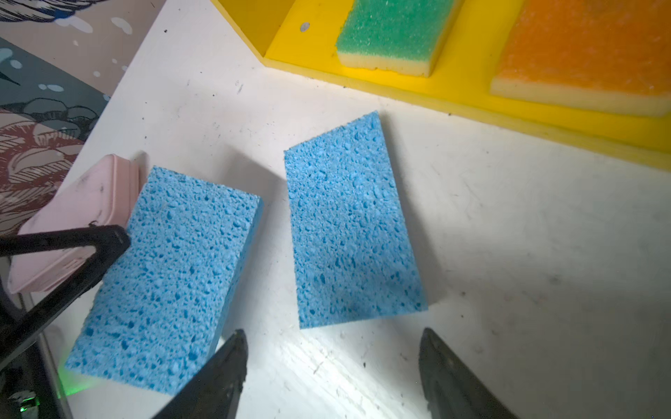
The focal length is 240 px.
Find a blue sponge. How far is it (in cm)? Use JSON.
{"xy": [150, 333], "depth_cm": 14.2}
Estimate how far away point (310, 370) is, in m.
0.148
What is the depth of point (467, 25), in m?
0.151
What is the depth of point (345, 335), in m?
0.146
